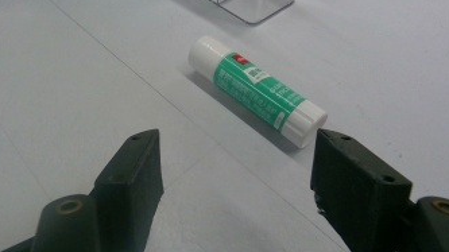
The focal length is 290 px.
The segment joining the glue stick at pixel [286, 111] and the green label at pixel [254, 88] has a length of 0.9 inches.
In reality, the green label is 0.9 inches wide.
